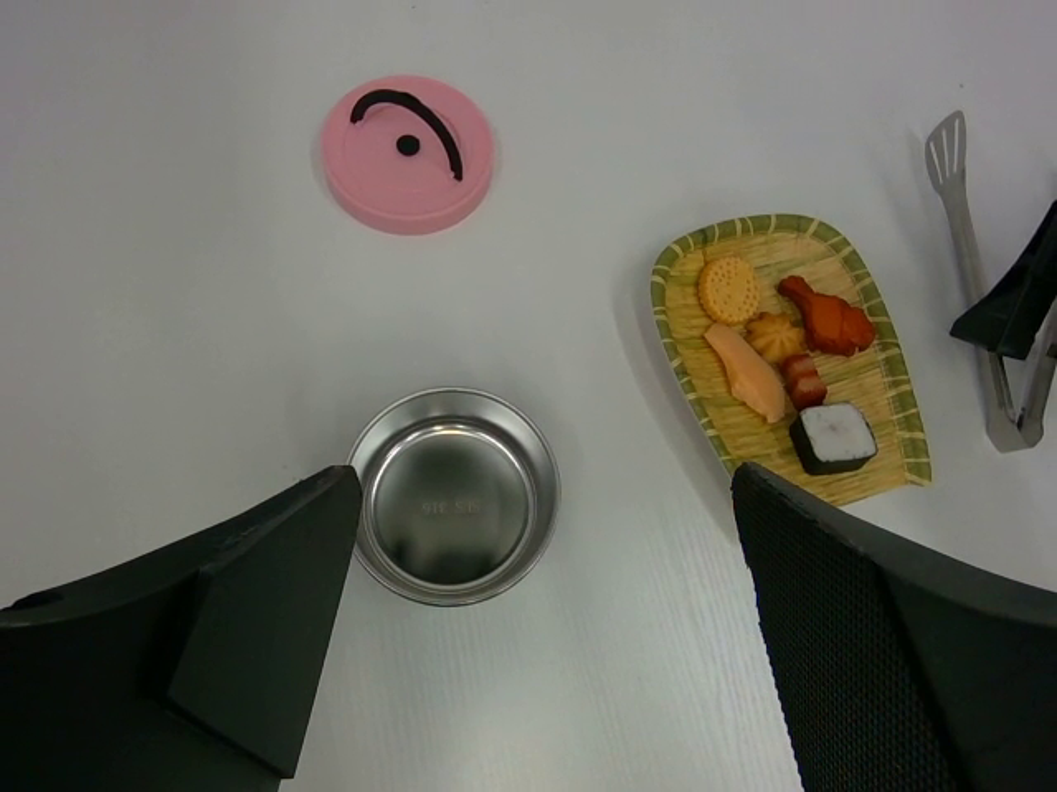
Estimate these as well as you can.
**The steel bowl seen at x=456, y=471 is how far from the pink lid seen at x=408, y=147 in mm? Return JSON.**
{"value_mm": 232}

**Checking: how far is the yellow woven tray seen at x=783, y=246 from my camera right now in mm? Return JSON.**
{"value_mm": 465}

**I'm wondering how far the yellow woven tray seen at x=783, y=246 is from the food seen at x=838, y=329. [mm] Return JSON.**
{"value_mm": 75}

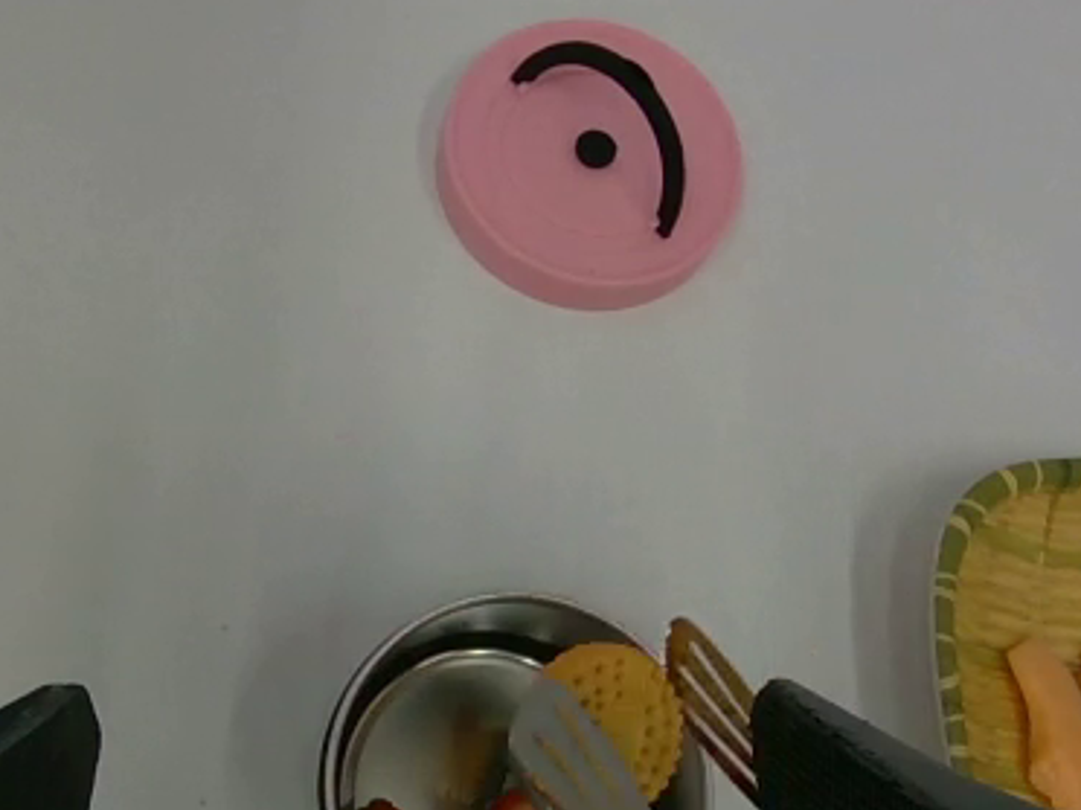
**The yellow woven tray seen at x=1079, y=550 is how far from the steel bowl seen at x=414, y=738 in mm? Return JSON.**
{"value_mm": 267}

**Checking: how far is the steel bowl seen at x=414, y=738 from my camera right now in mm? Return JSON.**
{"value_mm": 391}

